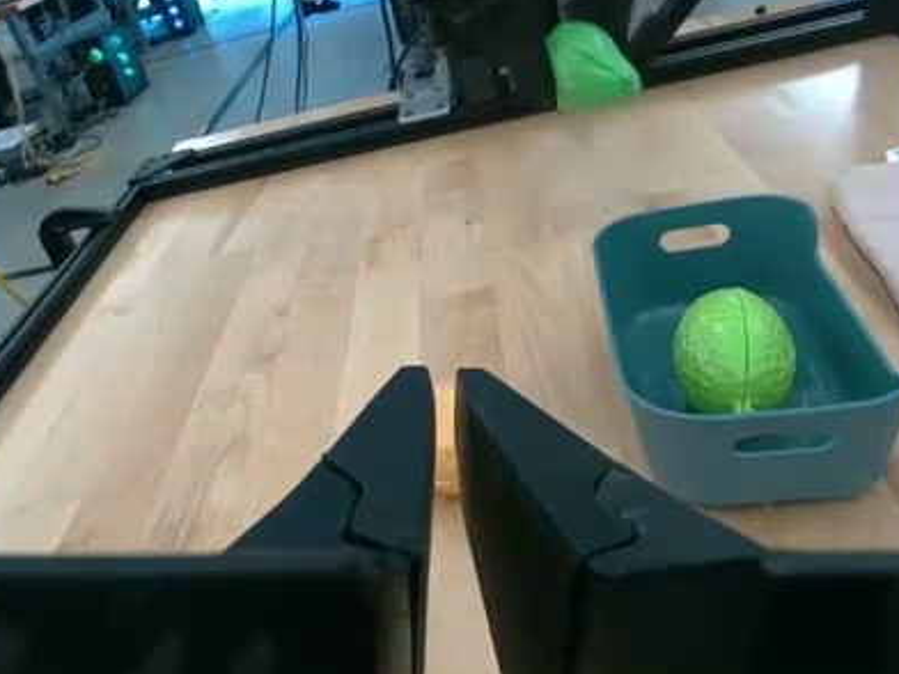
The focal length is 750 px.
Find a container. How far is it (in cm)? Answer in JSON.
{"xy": [799, 452], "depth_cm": 26.6}
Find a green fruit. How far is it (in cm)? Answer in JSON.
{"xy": [732, 338], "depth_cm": 30.9}
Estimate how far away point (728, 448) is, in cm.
27.1
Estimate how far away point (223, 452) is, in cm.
40.8
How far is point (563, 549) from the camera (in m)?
0.06
